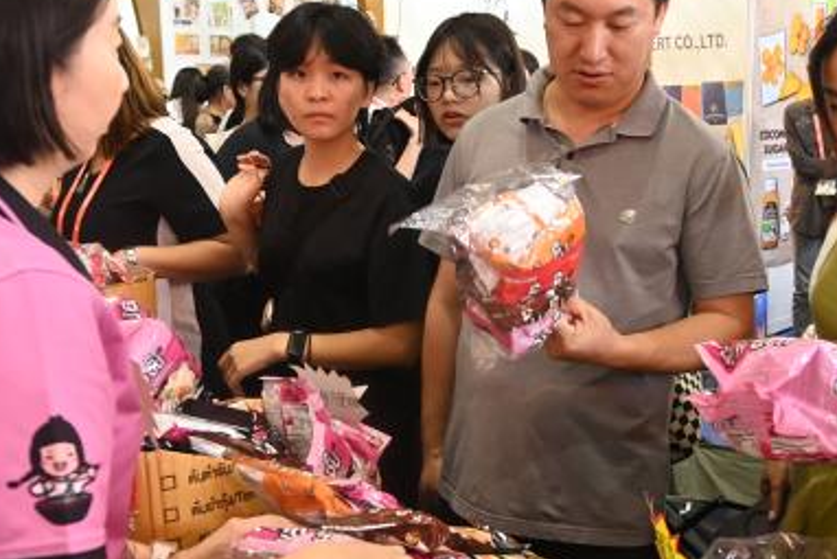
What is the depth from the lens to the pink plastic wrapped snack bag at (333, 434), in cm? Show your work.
Edge pixels: (273, 437), (390, 437)
Actual size parallel to the image plane ≈ 16.0 cm
Size in pixels = 390 - 273 = 117 px
Focal length ≈ 1200 px
Depth = focal length × actual size / size in pixels = 1200 × 16.0 / 117 = 164.1 cm
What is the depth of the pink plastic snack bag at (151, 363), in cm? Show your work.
Edge pixels: (126, 299), (172, 412)
Actual size parallel to the image plane ≈ 18.6 cm
Size in pixels = √((172 - 126)² + (412 - 299)²) = 122 px
Depth = focal length × actual size / size in pixels = 1200 × 18.6 / 122 = 183.0 cm
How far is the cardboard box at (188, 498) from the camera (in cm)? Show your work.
Edge pixels: (132, 506), (261, 506)
Actual size parallel to the image plane ≈ 16.7 cm
Size in pixels = 261 - 132 = 129 px
Depth = focal length × actual size / size in pixels = 1200 × 16.7 / 129 = 155.3 cm
